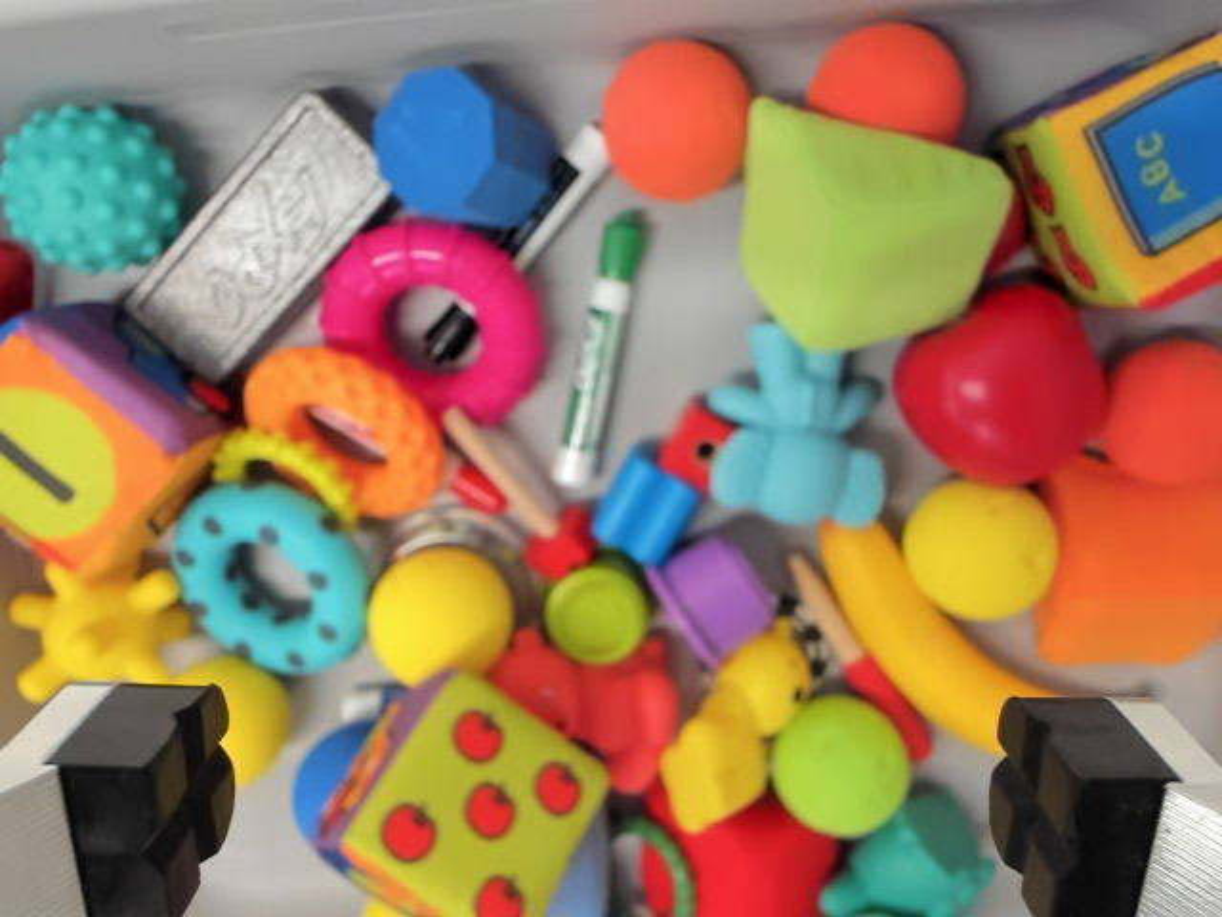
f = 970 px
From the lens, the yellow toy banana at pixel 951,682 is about 43.2 cm away.
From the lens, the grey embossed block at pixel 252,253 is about 40.5 cm away.
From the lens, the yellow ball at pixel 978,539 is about 40.3 cm away.
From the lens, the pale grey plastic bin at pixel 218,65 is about 37.5 cm away.
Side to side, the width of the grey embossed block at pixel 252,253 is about 5.2 cm.
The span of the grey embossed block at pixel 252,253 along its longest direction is 13.1 cm.
